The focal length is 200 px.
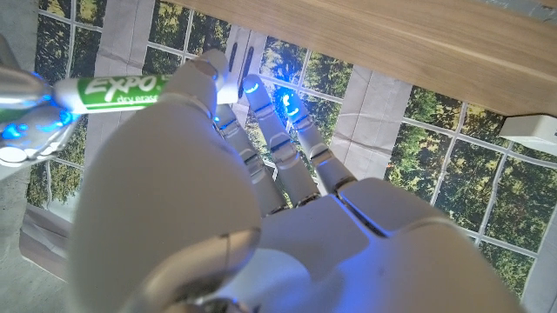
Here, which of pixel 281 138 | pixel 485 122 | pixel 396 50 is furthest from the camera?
pixel 485 122

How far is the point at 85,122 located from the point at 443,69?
0.931 metres

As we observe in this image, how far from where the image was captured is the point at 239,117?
52.9 centimetres

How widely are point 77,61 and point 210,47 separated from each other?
0.422 metres

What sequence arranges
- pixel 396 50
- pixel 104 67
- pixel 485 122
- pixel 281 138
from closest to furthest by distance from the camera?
1. pixel 281 138
2. pixel 396 50
3. pixel 485 122
4. pixel 104 67

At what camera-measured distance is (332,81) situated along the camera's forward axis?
1.616 feet

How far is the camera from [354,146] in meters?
0.495

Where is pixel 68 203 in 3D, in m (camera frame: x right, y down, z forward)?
(-0.668, 0.128, 0.633)

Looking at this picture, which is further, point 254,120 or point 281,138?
point 254,120

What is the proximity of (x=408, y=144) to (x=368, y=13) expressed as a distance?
1.015 ft

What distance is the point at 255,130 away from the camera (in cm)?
52.8

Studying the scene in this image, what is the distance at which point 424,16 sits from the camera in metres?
0.272

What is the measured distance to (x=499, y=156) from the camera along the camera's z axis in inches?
18.29

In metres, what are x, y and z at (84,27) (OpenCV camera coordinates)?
(-0.558, -0.362, 0.575)

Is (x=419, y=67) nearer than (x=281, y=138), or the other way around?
(x=281, y=138)

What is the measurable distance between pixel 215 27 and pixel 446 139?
64.0cm

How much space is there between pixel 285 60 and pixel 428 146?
40.6cm

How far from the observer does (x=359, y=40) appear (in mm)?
378

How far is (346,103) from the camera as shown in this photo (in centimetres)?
49.2

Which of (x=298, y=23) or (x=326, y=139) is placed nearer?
(x=298, y=23)

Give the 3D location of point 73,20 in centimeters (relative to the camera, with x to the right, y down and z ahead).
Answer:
(-59.5, -38.3, 57.9)

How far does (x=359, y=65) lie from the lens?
476 mm

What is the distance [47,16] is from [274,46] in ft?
2.300
